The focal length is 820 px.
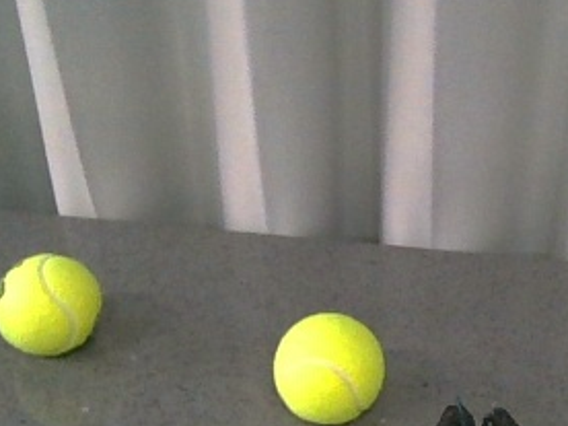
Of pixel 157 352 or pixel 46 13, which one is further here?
pixel 46 13

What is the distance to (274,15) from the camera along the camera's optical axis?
631 mm

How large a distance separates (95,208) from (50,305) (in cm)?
21.7

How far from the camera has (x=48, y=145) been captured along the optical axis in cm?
73.9

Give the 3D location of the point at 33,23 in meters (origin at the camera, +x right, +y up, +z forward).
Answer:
(-0.192, 0.147, 0.672)

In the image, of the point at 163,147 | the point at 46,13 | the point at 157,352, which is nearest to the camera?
the point at 157,352

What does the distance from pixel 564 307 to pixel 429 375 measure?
0.140 metres

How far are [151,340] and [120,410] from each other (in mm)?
75

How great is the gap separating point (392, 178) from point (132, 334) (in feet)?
0.797

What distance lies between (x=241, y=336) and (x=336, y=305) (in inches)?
3.10

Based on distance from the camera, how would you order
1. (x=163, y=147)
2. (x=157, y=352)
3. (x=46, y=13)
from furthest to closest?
(x=163, y=147)
(x=46, y=13)
(x=157, y=352)

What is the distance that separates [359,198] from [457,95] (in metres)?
0.140

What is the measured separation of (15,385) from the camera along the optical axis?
56.6cm

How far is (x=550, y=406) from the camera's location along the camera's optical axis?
512 mm

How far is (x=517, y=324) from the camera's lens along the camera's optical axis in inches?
23.46

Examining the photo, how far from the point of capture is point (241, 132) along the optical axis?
69.4 cm

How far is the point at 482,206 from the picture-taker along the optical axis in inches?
26.72

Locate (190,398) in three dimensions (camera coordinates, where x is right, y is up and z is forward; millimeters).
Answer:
(-60, -121, 543)

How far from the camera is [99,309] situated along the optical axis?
1.945ft

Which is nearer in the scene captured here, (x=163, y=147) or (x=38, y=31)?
(x=38, y=31)

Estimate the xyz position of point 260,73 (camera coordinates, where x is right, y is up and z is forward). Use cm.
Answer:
(-1.7, 10.8, 65.1)

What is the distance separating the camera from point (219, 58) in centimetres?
66.6

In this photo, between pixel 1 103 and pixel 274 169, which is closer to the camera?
pixel 274 169
